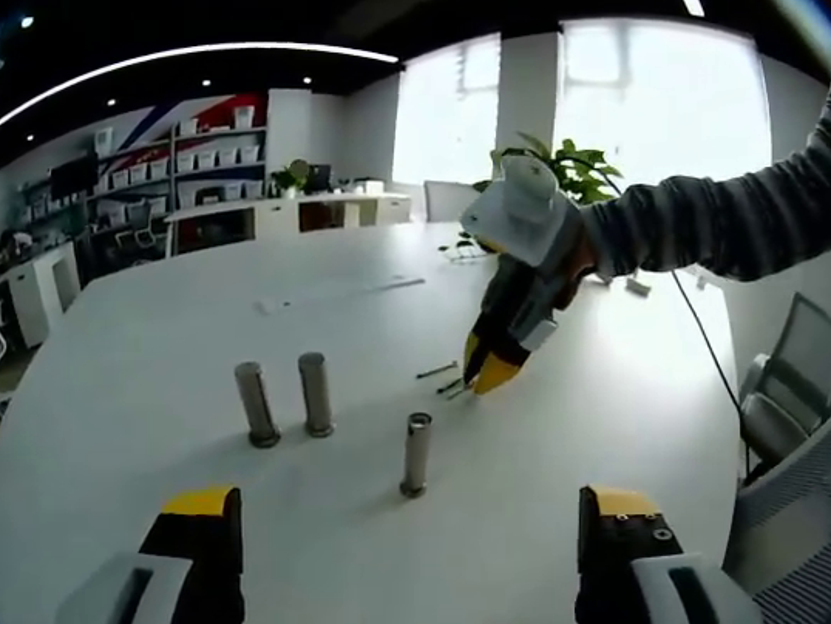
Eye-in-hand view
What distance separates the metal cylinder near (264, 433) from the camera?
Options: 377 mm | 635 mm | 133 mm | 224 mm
224 mm
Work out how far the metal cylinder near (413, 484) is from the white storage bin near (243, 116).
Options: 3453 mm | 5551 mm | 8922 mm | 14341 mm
5551 mm
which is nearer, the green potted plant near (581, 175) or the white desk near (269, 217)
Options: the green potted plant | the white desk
the green potted plant
